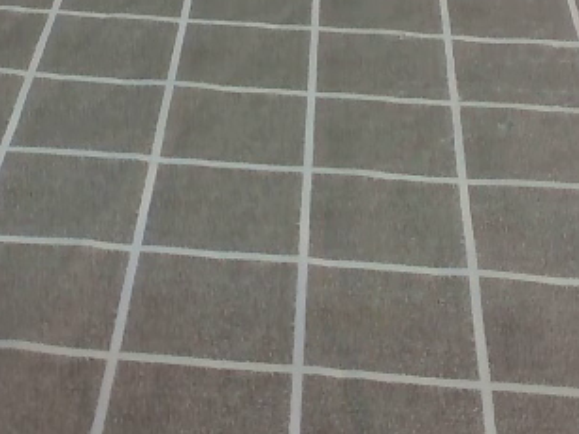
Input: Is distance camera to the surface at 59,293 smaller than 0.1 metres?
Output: No
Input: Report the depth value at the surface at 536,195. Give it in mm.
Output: Approximately 354 millimetres
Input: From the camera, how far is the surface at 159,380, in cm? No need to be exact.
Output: Approximately 29 centimetres
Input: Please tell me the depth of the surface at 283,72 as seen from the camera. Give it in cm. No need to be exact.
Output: Approximately 39 centimetres
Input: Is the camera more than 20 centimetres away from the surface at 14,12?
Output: Yes
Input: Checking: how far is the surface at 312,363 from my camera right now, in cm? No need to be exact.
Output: Approximately 30 centimetres
